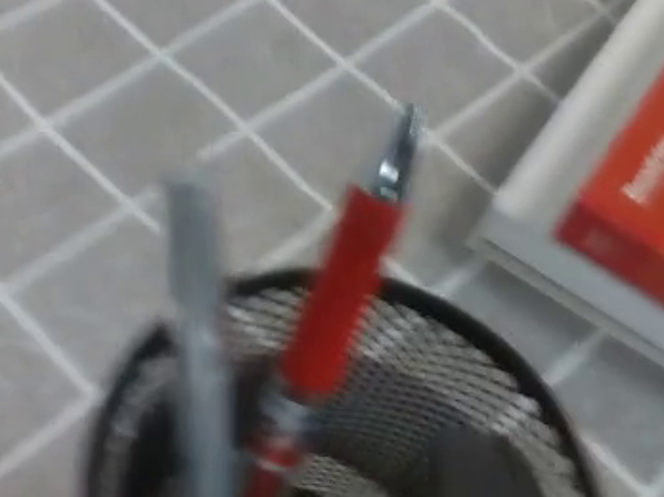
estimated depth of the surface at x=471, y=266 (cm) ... 35.2
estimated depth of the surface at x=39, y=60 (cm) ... 36.1
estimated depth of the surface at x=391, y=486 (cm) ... 26.6
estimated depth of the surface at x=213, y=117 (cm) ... 36.2
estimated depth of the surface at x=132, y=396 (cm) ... 20.8
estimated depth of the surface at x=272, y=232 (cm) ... 34.3
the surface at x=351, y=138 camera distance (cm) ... 36.9
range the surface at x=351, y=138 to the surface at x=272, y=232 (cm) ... 4.6
